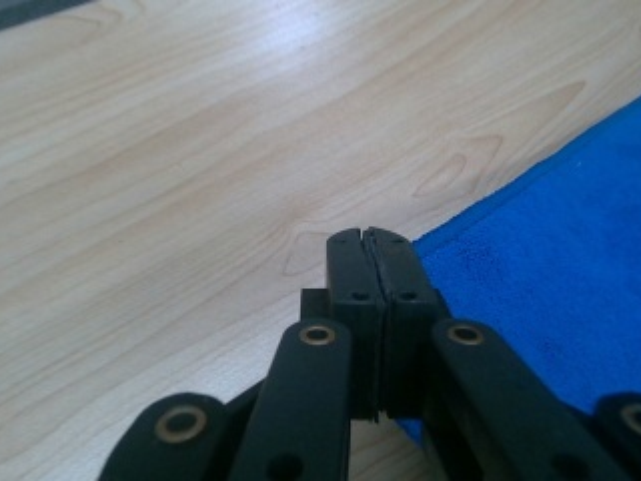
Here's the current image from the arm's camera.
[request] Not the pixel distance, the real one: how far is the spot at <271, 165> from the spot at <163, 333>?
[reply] I'd say 3.3 in.
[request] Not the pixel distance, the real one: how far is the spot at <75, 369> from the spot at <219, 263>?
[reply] I'd say 2.4 in.
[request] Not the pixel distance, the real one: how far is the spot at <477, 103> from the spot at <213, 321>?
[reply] I'd say 6.7 in.
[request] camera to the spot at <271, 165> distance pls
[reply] Its depth is about 7.7 in.
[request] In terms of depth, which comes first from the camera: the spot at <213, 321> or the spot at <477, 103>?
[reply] It looks like the spot at <213, 321> is nearer.
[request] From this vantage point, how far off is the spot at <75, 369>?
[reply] Around 5.8 in.
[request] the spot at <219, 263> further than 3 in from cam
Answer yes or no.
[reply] yes
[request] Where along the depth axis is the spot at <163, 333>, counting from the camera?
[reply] Roughly 6.2 in.
